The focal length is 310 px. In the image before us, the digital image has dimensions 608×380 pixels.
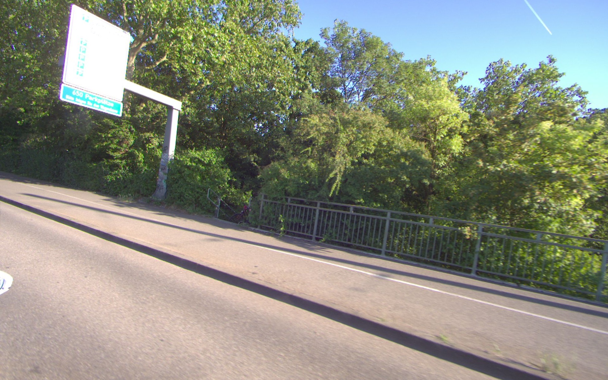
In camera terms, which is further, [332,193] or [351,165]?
[351,165]

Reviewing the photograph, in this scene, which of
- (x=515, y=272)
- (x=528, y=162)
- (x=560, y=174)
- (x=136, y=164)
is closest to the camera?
(x=560, y=174)

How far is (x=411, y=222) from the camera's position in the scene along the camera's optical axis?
9.37 m

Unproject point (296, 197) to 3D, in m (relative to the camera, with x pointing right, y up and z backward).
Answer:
(-0.30, 0.03, -10.28)

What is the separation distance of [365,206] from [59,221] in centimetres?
836

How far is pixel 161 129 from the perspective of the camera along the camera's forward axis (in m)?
16.3

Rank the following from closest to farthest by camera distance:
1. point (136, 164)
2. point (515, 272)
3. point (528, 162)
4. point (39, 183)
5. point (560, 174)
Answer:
point (560, 174) < point (515, 272) < point (528, 162) < point (136, 164) < point (39, 183)

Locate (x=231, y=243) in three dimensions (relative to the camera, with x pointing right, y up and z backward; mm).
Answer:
(-1799, -1066, -7611)

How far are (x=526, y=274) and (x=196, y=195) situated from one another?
11.1m

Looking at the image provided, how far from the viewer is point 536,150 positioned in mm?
8504

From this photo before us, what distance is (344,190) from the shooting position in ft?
31.3

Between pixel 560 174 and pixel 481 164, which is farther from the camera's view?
pixel 481 164

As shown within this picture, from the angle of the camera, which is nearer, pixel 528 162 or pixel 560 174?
pixel 560 174

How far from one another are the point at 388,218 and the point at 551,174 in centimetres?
365

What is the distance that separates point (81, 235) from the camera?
23.4 feet

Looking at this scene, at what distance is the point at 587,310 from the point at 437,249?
10.1 feet

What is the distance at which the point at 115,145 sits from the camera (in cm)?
1460

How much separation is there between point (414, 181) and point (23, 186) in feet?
57.1

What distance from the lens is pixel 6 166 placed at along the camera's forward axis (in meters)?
23.0

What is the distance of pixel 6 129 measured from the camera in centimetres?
2546

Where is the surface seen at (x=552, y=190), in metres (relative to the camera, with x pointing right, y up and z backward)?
(5.95, 0.19, -7.52)

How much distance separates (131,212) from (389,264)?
9.00 m

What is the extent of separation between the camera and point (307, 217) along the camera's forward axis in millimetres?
10149
